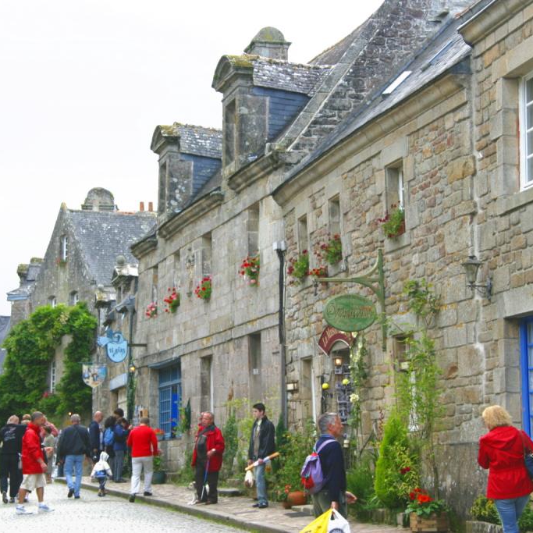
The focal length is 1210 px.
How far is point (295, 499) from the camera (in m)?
16.828
